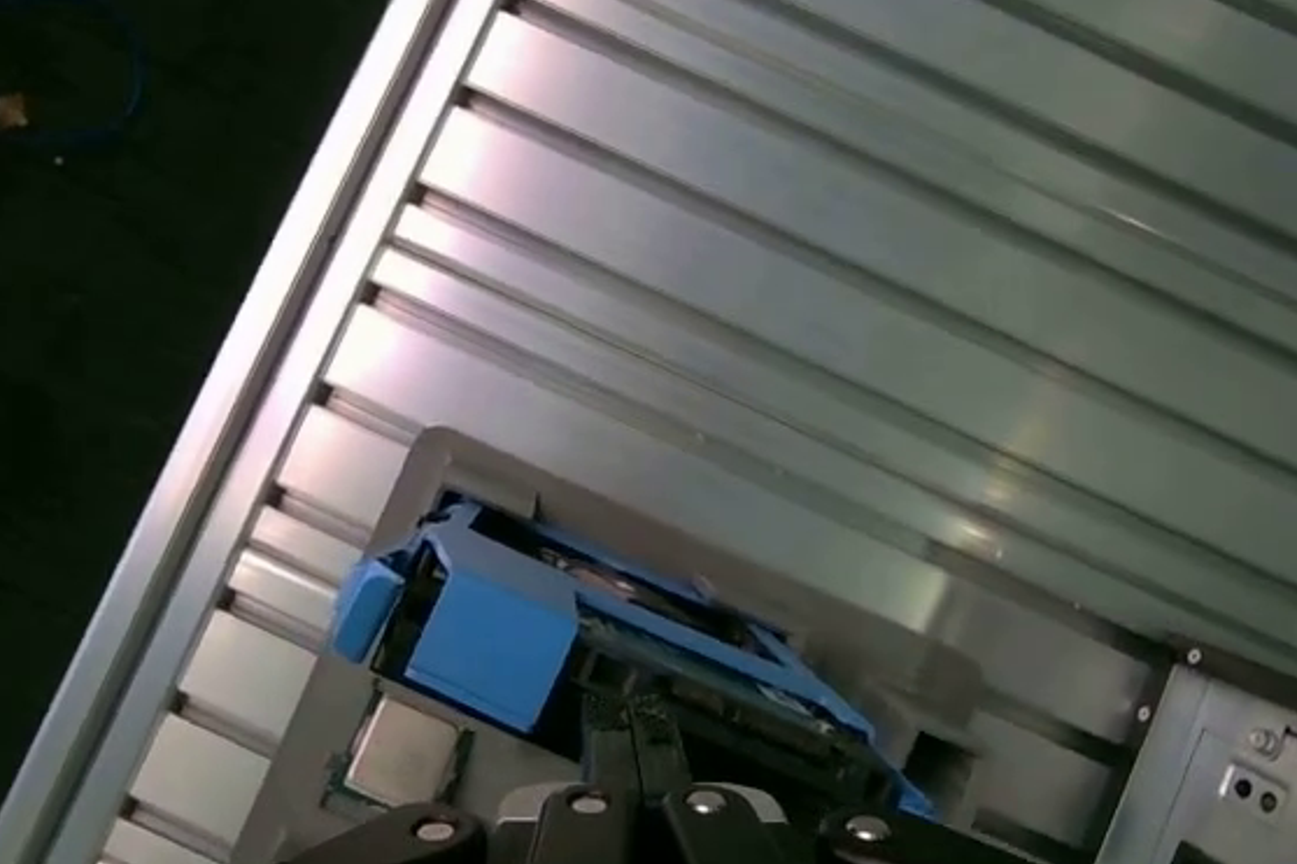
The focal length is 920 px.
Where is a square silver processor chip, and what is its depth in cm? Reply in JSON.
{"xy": [408, 746], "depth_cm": 30.6}
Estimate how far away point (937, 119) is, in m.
0.338
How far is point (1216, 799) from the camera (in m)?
0.296
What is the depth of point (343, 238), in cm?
33.8
